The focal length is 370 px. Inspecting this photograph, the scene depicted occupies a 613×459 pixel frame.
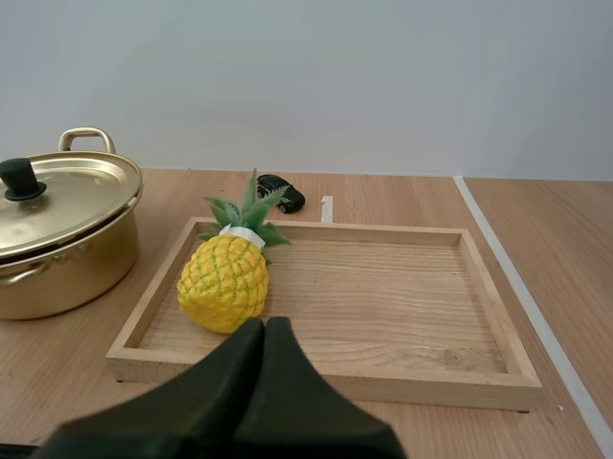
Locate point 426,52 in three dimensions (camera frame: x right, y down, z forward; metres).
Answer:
(0.126, -0.194, 0.393)

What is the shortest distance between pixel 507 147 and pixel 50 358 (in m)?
0.50

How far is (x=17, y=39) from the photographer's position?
416 millimetres

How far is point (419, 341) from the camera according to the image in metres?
0.26

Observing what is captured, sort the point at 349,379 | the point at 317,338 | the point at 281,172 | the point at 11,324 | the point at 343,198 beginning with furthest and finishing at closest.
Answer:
1. the point at 281,172
2. the point at 343,198
3. the point at 11,324
4. the point at 317,338
5. the point at 349,379

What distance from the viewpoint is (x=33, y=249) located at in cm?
23.3

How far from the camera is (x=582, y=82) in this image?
400mm

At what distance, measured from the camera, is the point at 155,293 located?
27.6 centimetres

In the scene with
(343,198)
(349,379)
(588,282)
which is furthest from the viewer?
(343,198)

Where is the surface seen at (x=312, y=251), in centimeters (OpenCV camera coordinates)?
(0.3, 1.6, 33.8)

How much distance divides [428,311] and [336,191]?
208mm

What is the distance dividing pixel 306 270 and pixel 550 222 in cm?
27.0

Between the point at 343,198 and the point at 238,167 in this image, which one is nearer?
the point at 343,198

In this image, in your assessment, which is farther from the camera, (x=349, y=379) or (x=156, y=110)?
(x=156, y=110)

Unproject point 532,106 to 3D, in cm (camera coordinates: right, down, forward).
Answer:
(25.4, -14.5, 41.8)

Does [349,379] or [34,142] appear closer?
[349,379]

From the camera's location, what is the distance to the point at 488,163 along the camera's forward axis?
46.2 centimetres

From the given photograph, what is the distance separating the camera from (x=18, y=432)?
0.21 m

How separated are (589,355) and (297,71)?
0.37 m

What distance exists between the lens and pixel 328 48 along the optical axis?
39.8cm

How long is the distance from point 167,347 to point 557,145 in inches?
18.76

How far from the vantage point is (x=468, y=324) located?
0.27m

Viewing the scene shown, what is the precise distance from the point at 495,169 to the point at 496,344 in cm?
28.6
